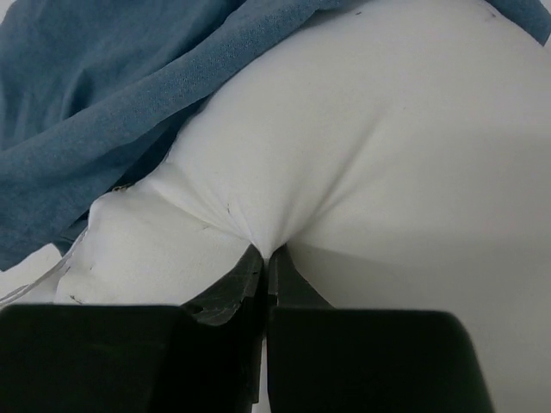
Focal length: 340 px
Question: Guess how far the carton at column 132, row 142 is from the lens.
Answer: I don't see any carton in this image.

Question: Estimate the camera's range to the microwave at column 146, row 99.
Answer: This image doesn't seem to have a microwave in it.

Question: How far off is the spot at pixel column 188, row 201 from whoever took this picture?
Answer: About 18.0 centimetres from the camera.

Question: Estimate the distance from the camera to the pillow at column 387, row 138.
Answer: Somewhere near 16.4 centimetres.

